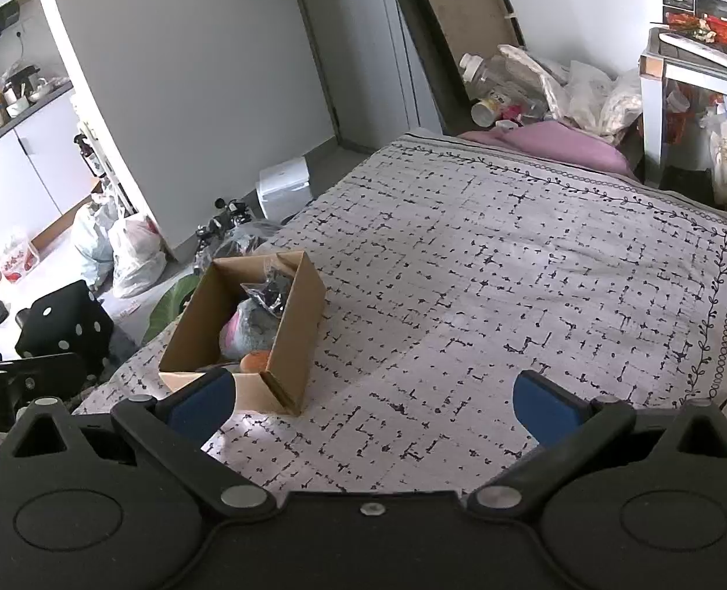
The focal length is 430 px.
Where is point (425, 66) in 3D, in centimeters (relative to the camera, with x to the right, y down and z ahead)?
(13.7, -50.8, 86.8)

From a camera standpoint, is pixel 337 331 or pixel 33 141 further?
pixel 33 141

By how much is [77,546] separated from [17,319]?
2077 mm

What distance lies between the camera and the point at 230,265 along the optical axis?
0.60 metres

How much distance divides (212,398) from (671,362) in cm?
48.0

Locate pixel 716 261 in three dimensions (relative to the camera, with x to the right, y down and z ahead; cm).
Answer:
(49.9, -3.9, 46.3)

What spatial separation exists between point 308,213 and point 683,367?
64.1 centimetres

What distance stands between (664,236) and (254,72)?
1516 mm

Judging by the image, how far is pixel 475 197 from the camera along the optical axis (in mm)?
687

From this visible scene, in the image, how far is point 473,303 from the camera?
543 mm

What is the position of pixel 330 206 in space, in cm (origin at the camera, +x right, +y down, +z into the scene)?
(-6.0, -15.9, 77.1)

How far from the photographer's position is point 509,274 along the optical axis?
1.837ft

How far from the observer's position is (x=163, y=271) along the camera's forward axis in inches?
61.80

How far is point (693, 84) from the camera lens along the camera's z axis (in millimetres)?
455

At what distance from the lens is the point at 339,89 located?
5.590 ft

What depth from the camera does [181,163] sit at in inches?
56.77

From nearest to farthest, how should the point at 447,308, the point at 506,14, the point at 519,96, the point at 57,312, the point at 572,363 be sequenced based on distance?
1. the point at 572,363
2. the point at 447,308
3. the point at 519,96
4. the point at 506,14
5. the point at 57,312

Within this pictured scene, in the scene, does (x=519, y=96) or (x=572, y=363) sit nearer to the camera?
(x=572, y=363)

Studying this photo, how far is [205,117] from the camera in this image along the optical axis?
1.43m

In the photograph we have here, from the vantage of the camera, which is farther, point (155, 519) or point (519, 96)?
point (519, 96)

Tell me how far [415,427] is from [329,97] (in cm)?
168.7

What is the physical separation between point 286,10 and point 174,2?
48.9 cm

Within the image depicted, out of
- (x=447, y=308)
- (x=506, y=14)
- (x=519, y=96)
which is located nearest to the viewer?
(x=447, y=308)
